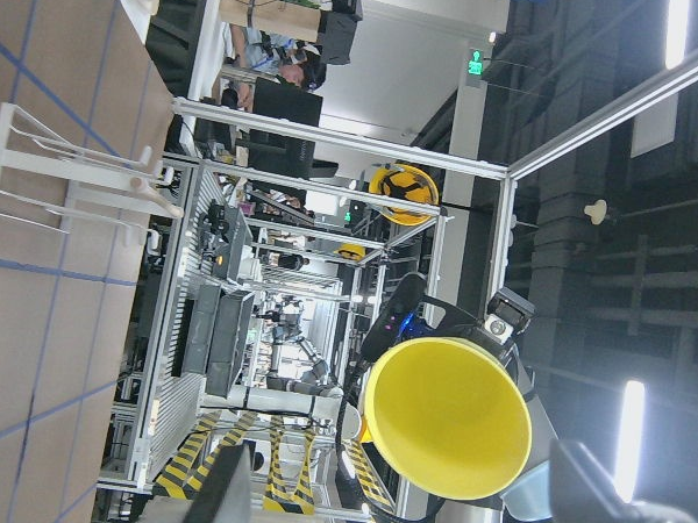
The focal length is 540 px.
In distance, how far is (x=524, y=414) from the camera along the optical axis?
1.058 ft

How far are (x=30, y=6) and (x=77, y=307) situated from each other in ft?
1.73

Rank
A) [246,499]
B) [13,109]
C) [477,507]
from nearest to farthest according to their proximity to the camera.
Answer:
[246,499]
[477,507]
[13,109]

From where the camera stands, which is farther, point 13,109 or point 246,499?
point 13,109

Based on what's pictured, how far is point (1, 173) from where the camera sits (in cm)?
65.9

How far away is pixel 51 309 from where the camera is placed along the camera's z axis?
880 mm

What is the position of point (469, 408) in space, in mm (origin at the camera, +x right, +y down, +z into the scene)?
(78, 96, 349)

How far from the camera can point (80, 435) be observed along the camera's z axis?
1.14m

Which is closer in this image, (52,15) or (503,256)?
(52,15)

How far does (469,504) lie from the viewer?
0.60 meters

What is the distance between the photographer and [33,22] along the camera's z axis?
66.8cm

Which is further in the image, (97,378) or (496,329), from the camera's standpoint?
(97,378)

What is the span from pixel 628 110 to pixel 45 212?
100.1cm

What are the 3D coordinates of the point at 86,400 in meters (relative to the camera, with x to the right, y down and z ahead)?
(-0.551, 0.292, 1.138)

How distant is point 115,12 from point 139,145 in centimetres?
31.5

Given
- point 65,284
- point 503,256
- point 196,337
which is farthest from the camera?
point 196,337

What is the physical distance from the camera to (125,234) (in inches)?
46.09

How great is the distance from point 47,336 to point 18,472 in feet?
0.72

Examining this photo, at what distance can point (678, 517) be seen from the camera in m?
0.11

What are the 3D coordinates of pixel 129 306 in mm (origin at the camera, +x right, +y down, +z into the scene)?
(-538, 110, 1331)

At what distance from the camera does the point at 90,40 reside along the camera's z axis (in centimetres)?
83.6

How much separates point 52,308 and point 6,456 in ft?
0.76

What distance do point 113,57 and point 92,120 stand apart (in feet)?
0.42
